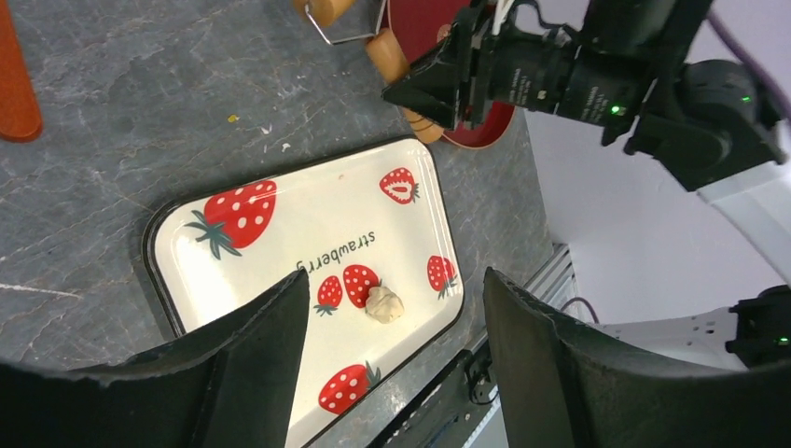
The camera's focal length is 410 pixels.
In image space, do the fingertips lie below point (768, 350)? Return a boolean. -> False.
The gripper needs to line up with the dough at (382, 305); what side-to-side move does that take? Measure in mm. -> The lateral shift required before the jaws line up with the dough at (382, 305) is 19 mm left.
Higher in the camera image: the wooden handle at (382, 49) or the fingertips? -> The wooden handle at (382, 49) is higher in the camera image.
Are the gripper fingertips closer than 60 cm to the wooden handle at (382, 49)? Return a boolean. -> True
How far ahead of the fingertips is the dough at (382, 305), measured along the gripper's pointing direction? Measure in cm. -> Along the tool axis, the dough at (382, 305) sits beyond the tool tip by 13.9 cm.
